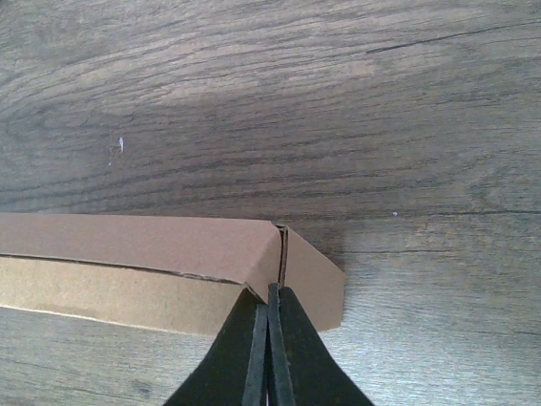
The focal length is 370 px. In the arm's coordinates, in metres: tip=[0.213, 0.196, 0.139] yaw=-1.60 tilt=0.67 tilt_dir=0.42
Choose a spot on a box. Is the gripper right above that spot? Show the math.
Box: at (157, 272)
Going straight down, the gripper lands at: (311, 285)
Error right in the picture ≈ -0.027 m
Error up in the picture ≈ 0.009 m
Picture right, in the arm's axes = (cos(yaw), sin(yaw)) = (cos(-1.60), sin(-1.60)) = (-0.029, -1.000)
Picture up, in the arm's axes = (-sin(yaw), cos(yaw)) = (1.000, -0.029)
Move = error right × picture right + error up × picture up = -0.027 × (-0.029, -1.000) + 0.009 × (1.000, -0.029) = (0.010, 0.027) m
Target = tip + move = (0.213, 0.196) + (0.010, 0.027) = (0.223, 0.223) m
Distance to move = √(0.010² + 0.027²) = 0.029 m
Lined up (within 0.02 m)? 0.029 ≥ 0.02, so no
